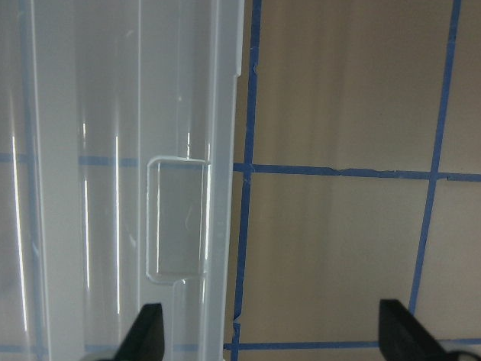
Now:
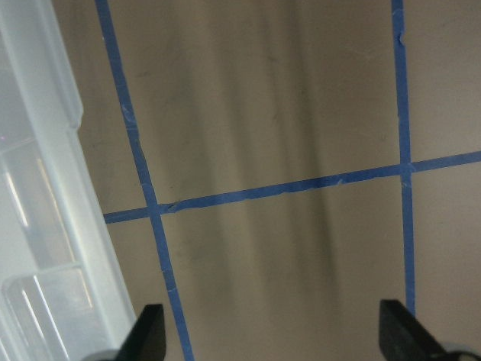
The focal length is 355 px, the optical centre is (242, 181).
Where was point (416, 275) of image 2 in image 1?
[247, 258]
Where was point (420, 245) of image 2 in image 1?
[252, 232]
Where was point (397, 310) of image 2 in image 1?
on the gripper
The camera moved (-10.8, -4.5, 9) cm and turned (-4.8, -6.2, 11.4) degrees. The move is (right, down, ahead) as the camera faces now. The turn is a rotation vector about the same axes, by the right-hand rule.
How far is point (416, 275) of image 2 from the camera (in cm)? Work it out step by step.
Match in image 1: (247, 258)
Lens distortion: small
With the camera's turn undone = (247, 258) rotated by (4.8, 6.2, -11.4) degrees = (297, 222)
Disparity in x = 297 - 416 = -119 px
Pixels from centre = 297 - 242 = 55 px
Depth = (focal length * move right - pixels from centre * move ahead) / disparity = (355 * (-10.8) - 55 * 9) / (-119) = (-3834 - 495) / (-119) = -4329 / (-119) = 36.4 cm
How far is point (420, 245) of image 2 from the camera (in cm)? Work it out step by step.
Match in image 1: (252, 232)
Lens distortion: small
With the camera's turn undone = (252, 232) rotated by (4.8, 6.2, -11.4) degrees = (297, 196)
Disparity in x = 297 - 420 = -123 px
Pixels from centre = 297 - 242 = 55 px
Depth = (focal length * move right - pixels from centre * move ahead) / disparity = (355 * (-10.8) - 55 * 9) / (-123) = (-3834 - 495) / (-123) = -4329 / (-123) = 35.2 cm
